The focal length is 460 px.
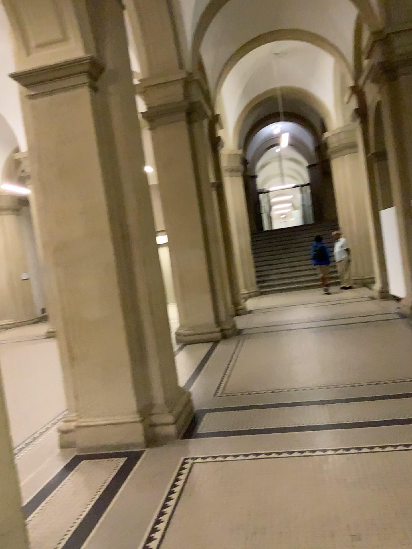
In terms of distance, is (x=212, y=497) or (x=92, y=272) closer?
(x=212, y=497)

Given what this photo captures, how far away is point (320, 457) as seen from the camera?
3172mm

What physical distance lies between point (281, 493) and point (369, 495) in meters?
0.51

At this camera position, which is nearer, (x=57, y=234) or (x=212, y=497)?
(x=212, y=497)

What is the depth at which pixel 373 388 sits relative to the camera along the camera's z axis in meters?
4.39

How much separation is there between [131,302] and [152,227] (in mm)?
759

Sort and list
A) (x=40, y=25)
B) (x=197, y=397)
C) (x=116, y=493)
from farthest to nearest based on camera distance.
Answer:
(x=197, y=397) > (x=40, y=25) > (x=116, y=493)

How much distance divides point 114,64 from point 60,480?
3.42m

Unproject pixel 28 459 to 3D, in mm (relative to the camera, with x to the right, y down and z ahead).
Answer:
(-1488, 1548, 3793)

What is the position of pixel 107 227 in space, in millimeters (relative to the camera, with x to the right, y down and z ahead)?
(-831, -381, 3807)

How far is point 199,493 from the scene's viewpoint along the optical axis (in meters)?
2.89

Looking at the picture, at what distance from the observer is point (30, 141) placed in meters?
3.85

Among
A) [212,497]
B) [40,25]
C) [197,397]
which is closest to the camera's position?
[212,497]

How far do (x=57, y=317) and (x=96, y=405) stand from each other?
823 mm

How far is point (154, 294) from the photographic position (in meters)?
4.13

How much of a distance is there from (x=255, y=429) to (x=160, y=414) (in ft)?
2.70

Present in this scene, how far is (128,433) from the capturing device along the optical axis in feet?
12.6

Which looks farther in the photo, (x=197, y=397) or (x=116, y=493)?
(x=197, y=397)

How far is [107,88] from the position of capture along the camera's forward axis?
3.88m

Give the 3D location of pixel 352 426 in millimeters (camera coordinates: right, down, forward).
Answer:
(1147, 1217, 3605)

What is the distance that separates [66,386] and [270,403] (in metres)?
1.92

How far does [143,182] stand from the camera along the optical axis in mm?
4086

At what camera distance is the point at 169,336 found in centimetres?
441
